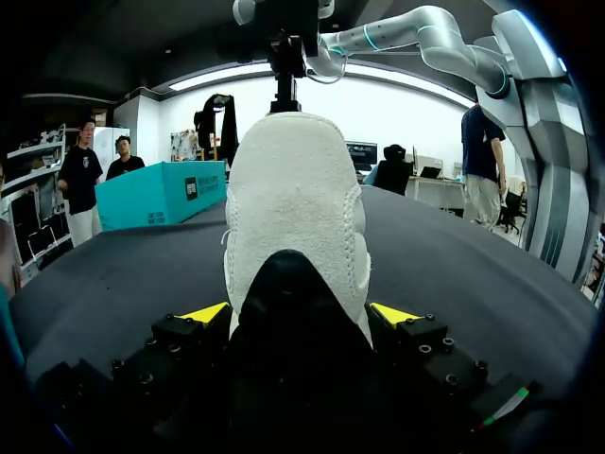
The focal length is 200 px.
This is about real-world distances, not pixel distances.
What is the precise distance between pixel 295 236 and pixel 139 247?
1.086 ft

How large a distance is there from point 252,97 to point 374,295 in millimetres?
3465

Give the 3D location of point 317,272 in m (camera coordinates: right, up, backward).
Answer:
(0.006, -0.015, -0.071)

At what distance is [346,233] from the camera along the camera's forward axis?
7.3 cm

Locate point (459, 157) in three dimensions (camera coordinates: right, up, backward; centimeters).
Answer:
(329.7, 154.3, -295.6)

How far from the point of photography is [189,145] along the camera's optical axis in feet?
9.33

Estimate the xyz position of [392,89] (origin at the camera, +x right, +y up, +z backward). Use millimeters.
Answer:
(1617, 2514, -2586)

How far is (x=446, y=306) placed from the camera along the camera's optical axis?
121mm

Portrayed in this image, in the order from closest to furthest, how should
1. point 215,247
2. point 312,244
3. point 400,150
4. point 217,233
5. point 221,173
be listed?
point 312,244 → point 215,247 → point 217,233 → point 221,173 → point 400,150

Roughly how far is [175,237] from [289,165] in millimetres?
316

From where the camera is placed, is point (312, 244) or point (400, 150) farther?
point (400, 150)

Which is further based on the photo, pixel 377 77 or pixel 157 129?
pixel 157 129

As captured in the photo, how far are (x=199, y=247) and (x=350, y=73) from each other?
349.6 centimetres

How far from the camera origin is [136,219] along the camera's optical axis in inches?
13.64

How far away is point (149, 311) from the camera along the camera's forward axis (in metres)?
0.12

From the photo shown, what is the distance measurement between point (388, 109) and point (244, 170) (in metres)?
3.70

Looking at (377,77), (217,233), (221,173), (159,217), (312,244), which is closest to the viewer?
(312,244)

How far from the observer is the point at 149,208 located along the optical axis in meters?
0.34

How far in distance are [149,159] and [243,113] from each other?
189.1cm

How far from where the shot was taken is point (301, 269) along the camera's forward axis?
69 mm

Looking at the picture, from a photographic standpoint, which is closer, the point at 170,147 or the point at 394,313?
the point at 394,313

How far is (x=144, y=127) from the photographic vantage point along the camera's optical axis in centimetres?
232.0

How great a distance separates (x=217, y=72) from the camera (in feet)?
6.88
